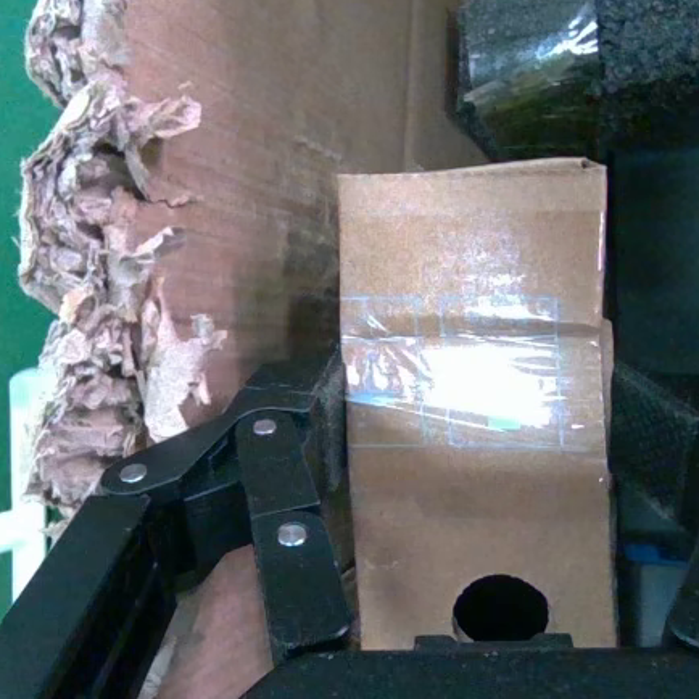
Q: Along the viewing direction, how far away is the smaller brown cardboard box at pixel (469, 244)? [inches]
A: Roughly 5.5 inches.
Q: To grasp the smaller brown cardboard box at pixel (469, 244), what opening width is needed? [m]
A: 0.051 meters
